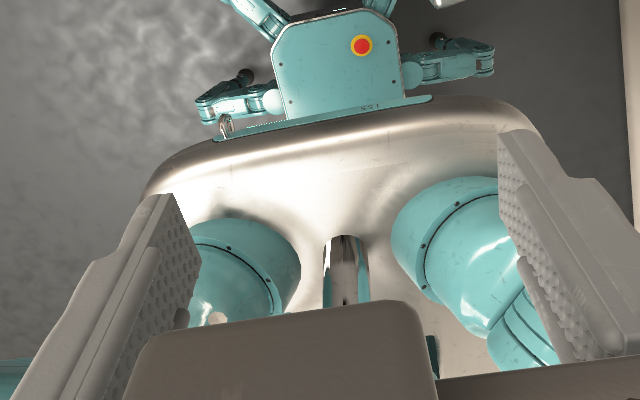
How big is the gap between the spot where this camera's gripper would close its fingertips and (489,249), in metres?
0.359

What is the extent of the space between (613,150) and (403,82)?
0.789 metres

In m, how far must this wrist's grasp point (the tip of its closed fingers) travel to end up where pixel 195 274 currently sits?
0.049

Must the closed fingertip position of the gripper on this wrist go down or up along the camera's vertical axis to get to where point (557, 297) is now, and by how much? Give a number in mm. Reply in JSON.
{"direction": "down", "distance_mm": 21}

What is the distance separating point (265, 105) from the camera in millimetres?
1232

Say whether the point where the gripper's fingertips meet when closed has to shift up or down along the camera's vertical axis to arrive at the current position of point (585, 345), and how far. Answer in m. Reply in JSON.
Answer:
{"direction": "down", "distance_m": 0.027}

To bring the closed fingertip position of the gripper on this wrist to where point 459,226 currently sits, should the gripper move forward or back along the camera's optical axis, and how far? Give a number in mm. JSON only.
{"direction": "forward", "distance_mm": 350}

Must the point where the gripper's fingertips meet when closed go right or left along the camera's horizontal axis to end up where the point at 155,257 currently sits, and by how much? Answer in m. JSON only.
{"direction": "left", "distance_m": 0.047}

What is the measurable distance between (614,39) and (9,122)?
1718 millimetres

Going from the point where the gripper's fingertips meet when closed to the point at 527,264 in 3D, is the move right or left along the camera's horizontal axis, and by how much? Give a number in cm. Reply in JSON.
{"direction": "right", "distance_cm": 4.7}

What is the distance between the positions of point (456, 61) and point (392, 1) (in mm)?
203

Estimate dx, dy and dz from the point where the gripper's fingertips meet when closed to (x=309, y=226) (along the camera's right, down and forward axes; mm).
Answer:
(-17, 29, 429)

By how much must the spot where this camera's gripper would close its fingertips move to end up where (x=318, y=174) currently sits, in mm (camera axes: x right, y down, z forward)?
(-7, -28, 395)

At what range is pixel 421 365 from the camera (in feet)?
0.158

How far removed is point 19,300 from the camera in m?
1.926

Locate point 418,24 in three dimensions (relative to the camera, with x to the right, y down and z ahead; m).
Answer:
(0.259, -0.462, 1.368)

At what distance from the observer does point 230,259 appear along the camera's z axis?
1.798ft

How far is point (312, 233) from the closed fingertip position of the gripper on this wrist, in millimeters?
435

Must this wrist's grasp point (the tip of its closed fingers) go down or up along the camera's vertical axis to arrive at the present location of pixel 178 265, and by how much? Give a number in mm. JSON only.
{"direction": "down", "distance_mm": 18}

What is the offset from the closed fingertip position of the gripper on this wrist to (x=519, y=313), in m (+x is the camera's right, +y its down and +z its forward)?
(0.163, 0.095, 0.280)
